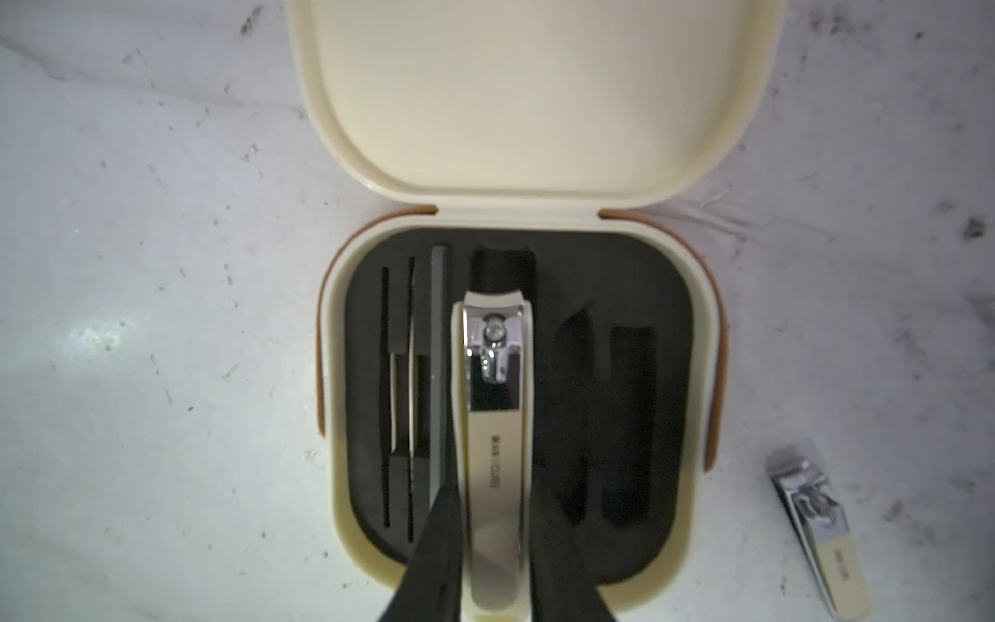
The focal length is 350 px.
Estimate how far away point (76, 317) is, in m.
0.123
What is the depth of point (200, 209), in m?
0.115
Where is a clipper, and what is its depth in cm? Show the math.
Pixel: (494, 431)
Opposite edges: (456, 456), (530, 456)
Size in pixels = 530 - 456 = 74 px
True size ≈ 1.8 cm
Depth = focal length * true size / size in pixels = 350 * 1.8 / 74 = 8.5 cm
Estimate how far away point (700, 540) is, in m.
0.118
